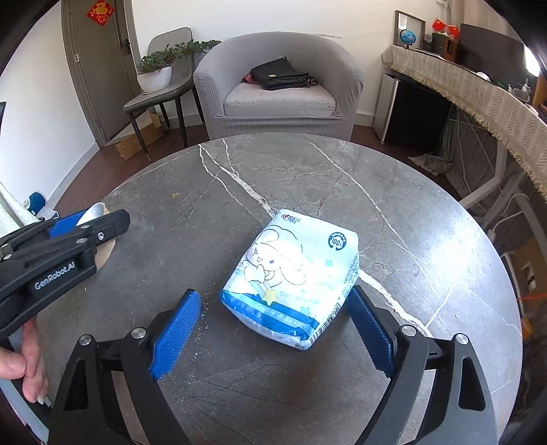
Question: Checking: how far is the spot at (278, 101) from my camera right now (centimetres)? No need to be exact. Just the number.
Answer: 75

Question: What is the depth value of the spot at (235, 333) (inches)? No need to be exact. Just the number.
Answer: 4

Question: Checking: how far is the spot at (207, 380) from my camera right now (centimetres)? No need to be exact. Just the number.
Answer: 9

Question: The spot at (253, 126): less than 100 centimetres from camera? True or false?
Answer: true

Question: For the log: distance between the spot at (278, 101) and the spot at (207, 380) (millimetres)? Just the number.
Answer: 902

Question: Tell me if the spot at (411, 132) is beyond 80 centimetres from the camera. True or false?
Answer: true

